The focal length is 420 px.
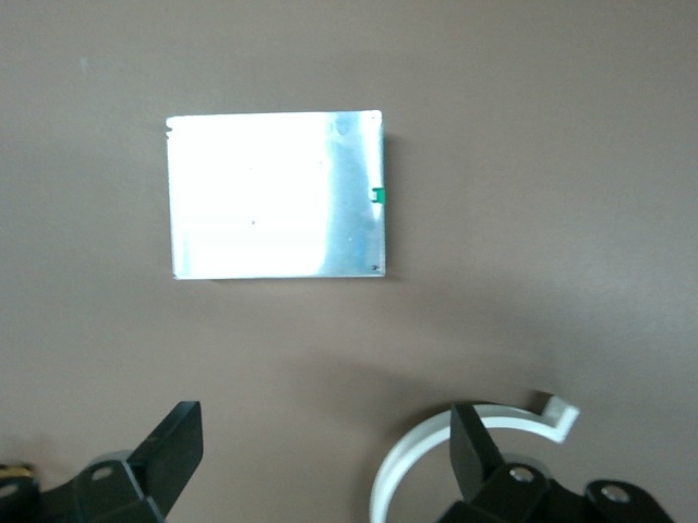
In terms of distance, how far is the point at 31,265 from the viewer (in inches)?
11.93

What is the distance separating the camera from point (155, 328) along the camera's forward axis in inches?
11.94

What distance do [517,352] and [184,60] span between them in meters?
0.306

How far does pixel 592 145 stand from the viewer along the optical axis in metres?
0.282

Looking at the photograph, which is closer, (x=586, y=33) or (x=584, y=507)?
(x=584, y=507)

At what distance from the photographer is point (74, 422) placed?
31.1 centimetres

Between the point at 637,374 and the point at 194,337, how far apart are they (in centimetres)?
31.3

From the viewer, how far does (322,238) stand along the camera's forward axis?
254 millimetres

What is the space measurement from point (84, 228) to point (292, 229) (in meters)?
0.162

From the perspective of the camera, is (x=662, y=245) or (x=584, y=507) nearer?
(x=584, y=507)

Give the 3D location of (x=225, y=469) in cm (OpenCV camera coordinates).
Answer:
(-9.4, 14.9, 30.9)

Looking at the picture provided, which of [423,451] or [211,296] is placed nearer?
[423,451]

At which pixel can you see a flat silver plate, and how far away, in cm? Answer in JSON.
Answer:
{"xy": [273, 196], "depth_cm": 25.3}

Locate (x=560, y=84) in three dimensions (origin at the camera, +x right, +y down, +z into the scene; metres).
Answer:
(0.139, -0.122, 0.280)

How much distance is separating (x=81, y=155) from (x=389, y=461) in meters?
0.304

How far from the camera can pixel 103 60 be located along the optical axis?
0.290 m

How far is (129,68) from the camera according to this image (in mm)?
290

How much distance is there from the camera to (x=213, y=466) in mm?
309
